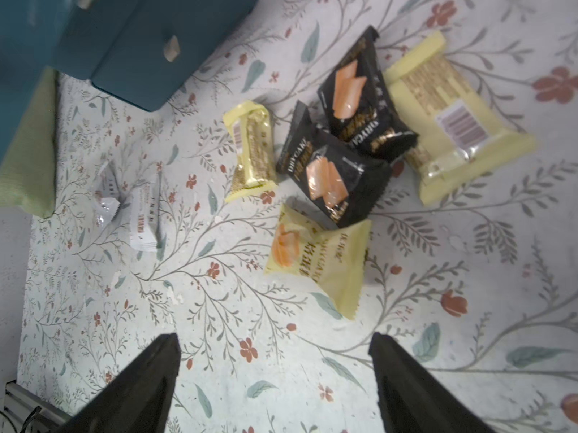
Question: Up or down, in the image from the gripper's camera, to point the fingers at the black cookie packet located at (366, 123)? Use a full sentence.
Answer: To line up on the black cookie packet located at (366, 123), the camera view shows the gripper should go up.

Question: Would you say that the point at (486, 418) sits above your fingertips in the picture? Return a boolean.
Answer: False.

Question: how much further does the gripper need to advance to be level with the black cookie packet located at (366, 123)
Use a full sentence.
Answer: Depth-wise, along the approach, the black cookie packet located at (366, 123) lies in front of the fingers by 9.4 cm.

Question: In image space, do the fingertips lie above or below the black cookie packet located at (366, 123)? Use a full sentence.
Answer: In the photo, the fingertips are below the black cookie packet located at (366, 123).

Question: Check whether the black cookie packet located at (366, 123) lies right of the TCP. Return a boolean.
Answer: true

